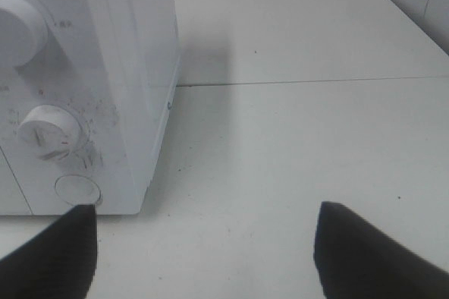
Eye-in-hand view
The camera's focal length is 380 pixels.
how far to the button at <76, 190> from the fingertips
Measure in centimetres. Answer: 20.9 centimetres.
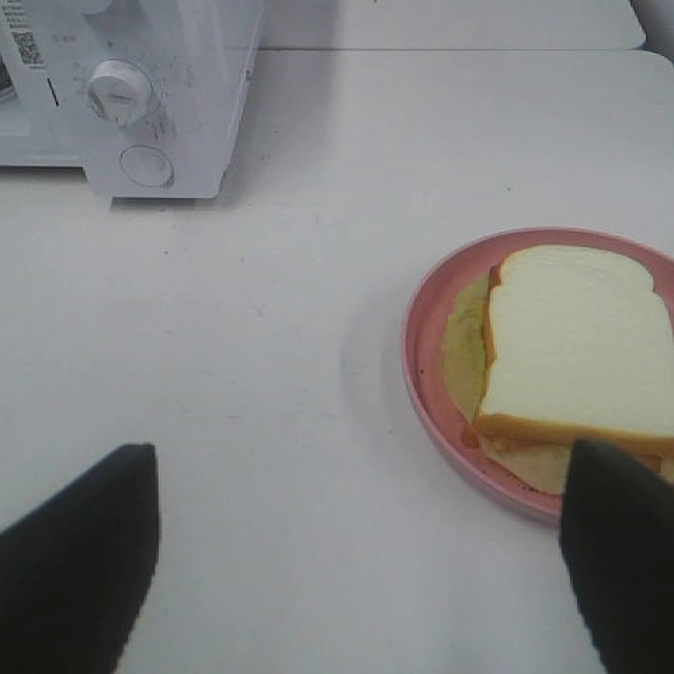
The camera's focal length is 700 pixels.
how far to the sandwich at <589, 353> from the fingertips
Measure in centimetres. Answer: 28.6 centimetres.
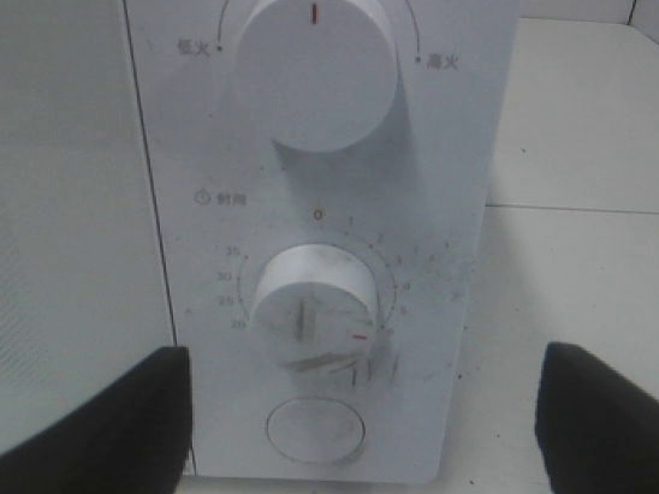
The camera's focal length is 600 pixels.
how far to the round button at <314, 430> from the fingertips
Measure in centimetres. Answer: 10.9 centimetres.
